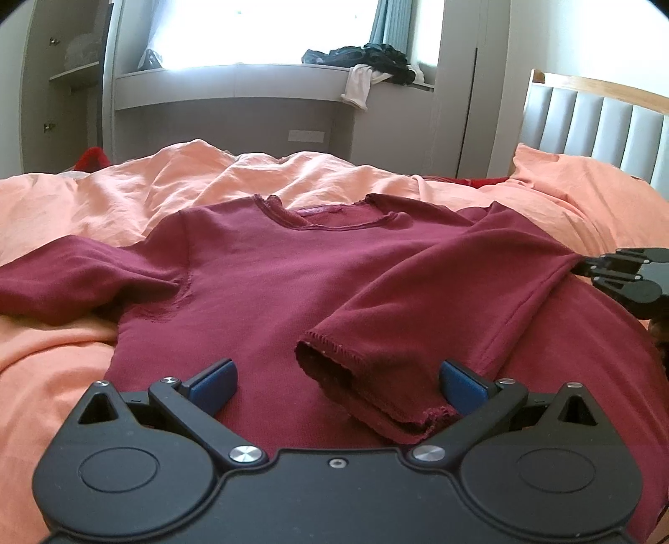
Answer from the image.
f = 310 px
Could you estimate how far the point at (379,130) is from the camera?
[A] 36 centimeters
[B] 161 centimeters
[C] 76 centimeters
Answer:
B
Seen from the camera, which is farther off, the point at (116,96) or the orange pillow seen at (586,188)?
[A] the orange pillow seen at (586,188)
[B] the point at (116,96)
Answer:
B
From where this photo was taken, how far away is the maroon long-sleeved shirt seen at (293,285)?
[A] 40 centimeters
[B] 23 centimeters
[C] 14 centimeters
Answer:
B
How far is the orange duvet seen at (126,197) from where the picture was taken?
[A] 41 centimeters
[B] 74 centimeters
Answer:
A
